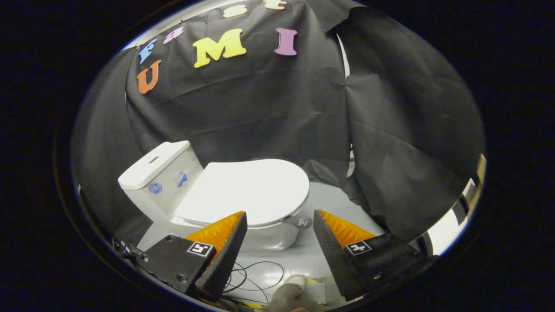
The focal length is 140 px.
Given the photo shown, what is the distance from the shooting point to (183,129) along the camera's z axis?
3.224ft

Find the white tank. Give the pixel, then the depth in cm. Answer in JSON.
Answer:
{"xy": [162, 175], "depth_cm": 35.3}

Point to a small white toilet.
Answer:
[264,236]

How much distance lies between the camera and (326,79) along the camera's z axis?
763 mm

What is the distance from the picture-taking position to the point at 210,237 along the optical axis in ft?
0.281

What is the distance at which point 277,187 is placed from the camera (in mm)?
430

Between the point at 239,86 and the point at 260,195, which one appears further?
the point at 239,86

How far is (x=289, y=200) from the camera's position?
36.7 centimetres

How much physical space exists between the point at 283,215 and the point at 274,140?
87.2cm

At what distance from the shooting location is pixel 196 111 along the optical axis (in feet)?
2.972

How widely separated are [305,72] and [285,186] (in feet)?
2.928

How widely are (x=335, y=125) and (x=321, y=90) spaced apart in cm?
29.9

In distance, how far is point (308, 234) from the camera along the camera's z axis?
64.9cm

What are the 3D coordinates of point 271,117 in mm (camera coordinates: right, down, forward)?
(-77, -351, 1010)

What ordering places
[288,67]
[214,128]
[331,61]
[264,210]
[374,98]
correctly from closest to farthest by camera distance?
[264,210], [374,98], [331,61], [288,67], [214,128]

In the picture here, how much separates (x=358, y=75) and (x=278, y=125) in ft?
2.355

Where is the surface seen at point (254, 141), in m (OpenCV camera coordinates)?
(-0.222, -0.153, 1.123)

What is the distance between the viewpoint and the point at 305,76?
815mm

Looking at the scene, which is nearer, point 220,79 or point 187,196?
point 187,196
